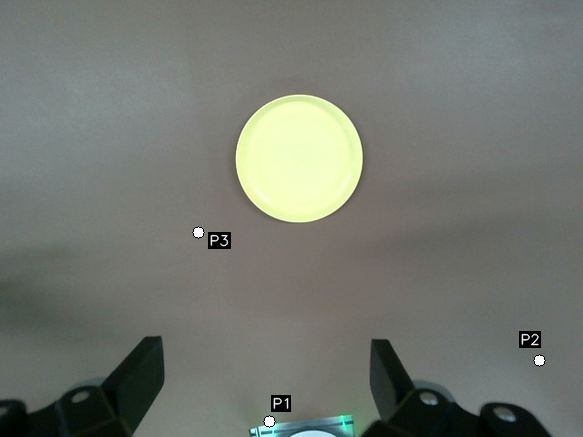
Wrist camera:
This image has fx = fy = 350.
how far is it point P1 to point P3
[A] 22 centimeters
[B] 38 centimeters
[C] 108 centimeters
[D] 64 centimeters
[B] 38 centimeters
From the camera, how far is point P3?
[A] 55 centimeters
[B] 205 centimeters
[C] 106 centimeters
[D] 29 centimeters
[A] 55 centimeters
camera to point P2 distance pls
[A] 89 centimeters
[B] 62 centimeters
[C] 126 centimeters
[B] 62 centimeters
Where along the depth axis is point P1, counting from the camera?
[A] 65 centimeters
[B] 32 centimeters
[A] 65 centimeters
